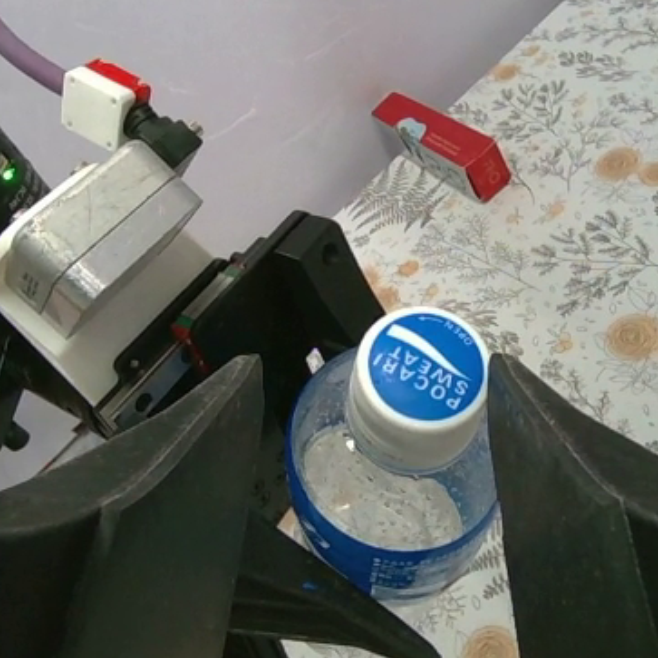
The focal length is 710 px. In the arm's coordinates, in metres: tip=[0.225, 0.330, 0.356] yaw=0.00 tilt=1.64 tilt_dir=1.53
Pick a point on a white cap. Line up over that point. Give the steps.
White cap: at (417, 399)
Where the gripper would land: (372, 373)
Offset right in the picture ~ 0.007 m
Offset up in the picture ~ -0.006 m
Picture right, in the arm's axes = (cos(yaw), sin(yaw)) = (cos(0.00), sin(0.00)) = (1.000, 0.000)
Picture up, in the arm's axes = (-sin(yaw), cos(yaw)) = (0.000, 1.000)
Move = offset right * picture right + offset up * picture up = 0.007 * (1.000, 0.000) + (-0.006) * (0.000, 1.000) = (0.007, -0.006) m
New position = tip + move = (0.225, 0.330) + (0.007, -0.006) = (0.232, 0.324) m
Distance to move = sqrt(0.007**2 + (-0.006)**2) = 0.009 m
Lined up to begin with (within 0.02 m)? 0.009 < 0.02, so yes
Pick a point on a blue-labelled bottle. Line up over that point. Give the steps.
Blue-labelled bottle: at (388, 455)
Where the gripper would land: (372, 373)
Offset right in the picture ~ -0.007 m (measured in the arm's xy plane; from this camera angle, the point appears right of the landing spot)
Offset up in the picture ~ -0.008 m
Picture right, in the arm's axes = (cos(yaw), sin(yaw)) = (cos(0.00), sin(0.00)) = (1.000, 0.000)
Picture up, in the arm's axes = (-sin(yaw), cos(yaw)) = (0.000, 1.000)
Move = offset right * picture right + offset up * picture up = -0.007 * (1.000, 0.000) + (-0.008) * (0.000, 1.000) = (-0.007, -0.008) m
New position = tip + move = (0.225, 0.330) + (-0.007, -0.008) = (0.218, 0.322) m
Distance to move = sqrt((-0.007)**2 + (-0.008)**2) = 0.011 m
Lined up to begin with (within 0.02 m)? 0.011 < 0.02, so yes
